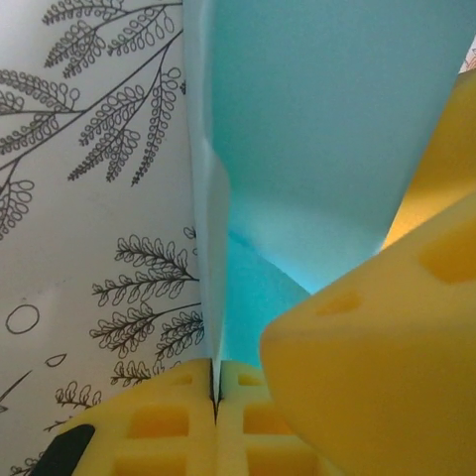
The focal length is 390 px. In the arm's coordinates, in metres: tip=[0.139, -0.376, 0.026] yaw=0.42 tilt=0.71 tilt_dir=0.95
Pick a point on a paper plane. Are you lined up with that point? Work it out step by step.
Paper plane: pixel (324, 129)
Going straight down, the gripper lands at: (190, 364)
Offset right in the image ≈ 0.033 m
Offset up in the image ≈ 0.062 m
Image right, in the arm's axes = (cos(yaw), sin(yaw)) = (cos(0.42), sin(0.42)) = (0.913, 0.408)
Image up, in the arm's axes = (-sin(yaw), cos(yaw)) = (-0.408, 0.913)
Move = offset right × image right + offset up × image up = 0.033 × (0.913, 0.408) + 0.062 × (-0.408, 0.913) = (0.005, 0.070) m
Target = tip + move = (0.139, -0.376) + (0.005, 0.070) = (0.144, -0.306) m
Distance to move = √(0.005² + 0.070²) = 0.070 m
Lined up (within 0.02 m)? 0.070 ≥ 0.02, so no
